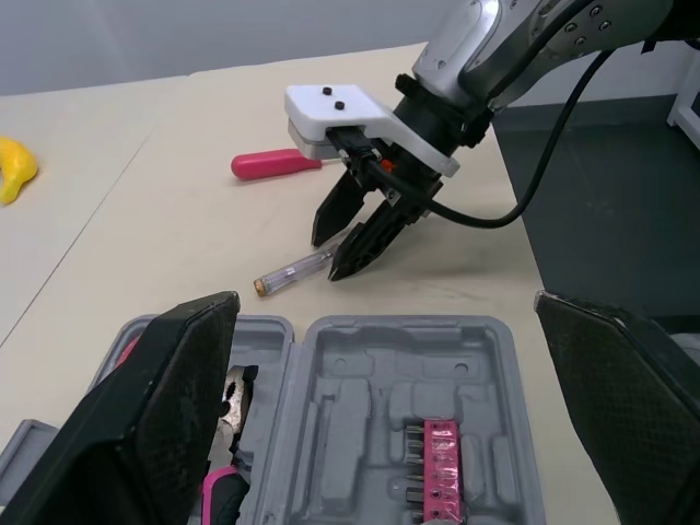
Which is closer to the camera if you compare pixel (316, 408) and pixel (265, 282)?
pixel (316, 408)
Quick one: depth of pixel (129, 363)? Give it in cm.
6.5cm
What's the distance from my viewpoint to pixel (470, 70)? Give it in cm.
23.2cm
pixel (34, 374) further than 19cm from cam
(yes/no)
yes
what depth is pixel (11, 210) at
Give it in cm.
42.9cm
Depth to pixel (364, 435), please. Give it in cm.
21.4cm
